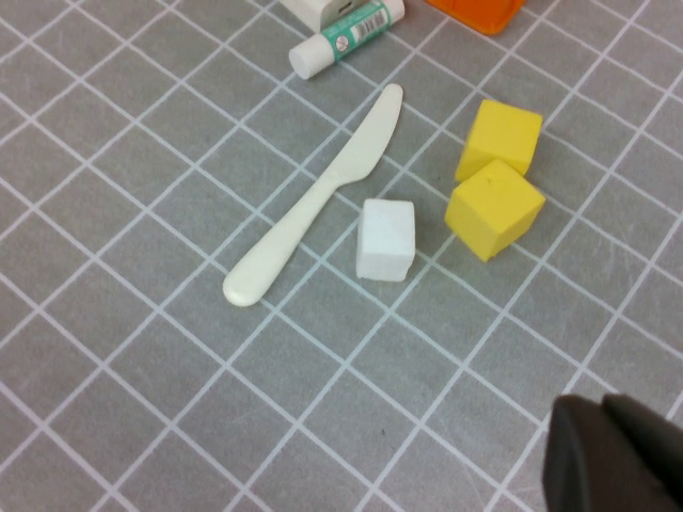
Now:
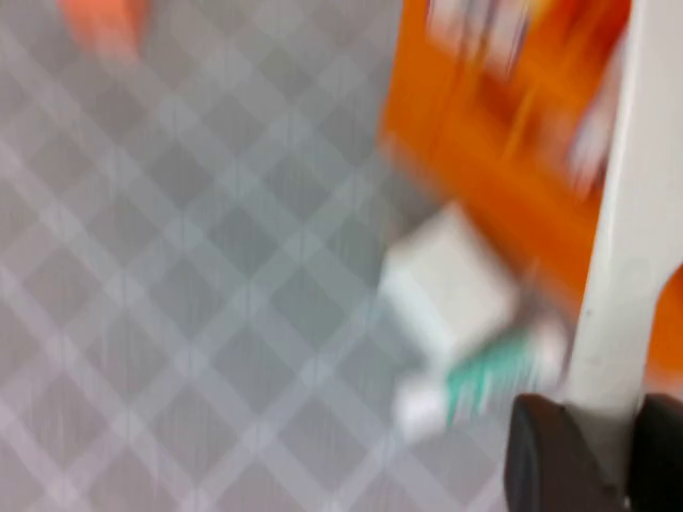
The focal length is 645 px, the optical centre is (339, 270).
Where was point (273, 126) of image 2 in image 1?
out of view
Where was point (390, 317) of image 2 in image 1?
out of view
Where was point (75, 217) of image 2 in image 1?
out of view
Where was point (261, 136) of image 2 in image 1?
out of view
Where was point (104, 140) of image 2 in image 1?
out of view
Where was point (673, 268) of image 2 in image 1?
out of view
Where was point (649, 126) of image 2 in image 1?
out of view
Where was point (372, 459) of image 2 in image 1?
[279, 88]
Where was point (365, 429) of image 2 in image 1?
[272, 70]
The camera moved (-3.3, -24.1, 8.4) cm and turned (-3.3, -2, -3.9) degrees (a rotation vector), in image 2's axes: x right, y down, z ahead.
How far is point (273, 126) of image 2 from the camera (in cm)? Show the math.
Same point in image 1: out of view, so can't triangulate
Estimated depth ≈ 37.4 cm
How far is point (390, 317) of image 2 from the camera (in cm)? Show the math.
Same point in image 1: out of view, so can't triangulate
Estimated depth ≈ 34.6 cm
